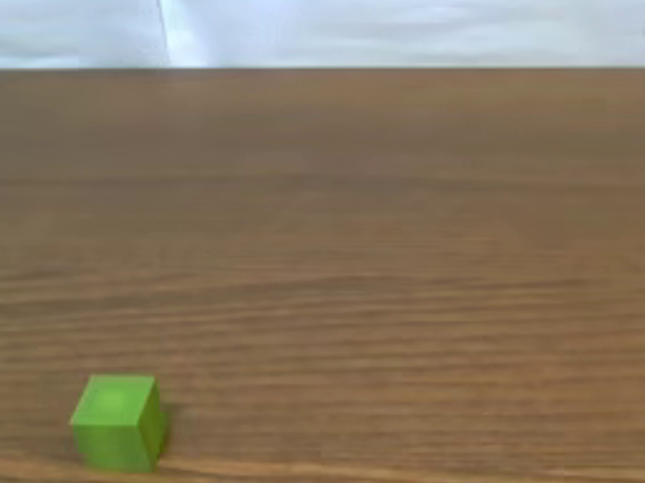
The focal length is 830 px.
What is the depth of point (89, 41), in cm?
63.8
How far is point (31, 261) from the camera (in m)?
0.443
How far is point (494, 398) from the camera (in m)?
0.350
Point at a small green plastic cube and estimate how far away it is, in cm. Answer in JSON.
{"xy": [117, 423], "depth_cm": 31.4}
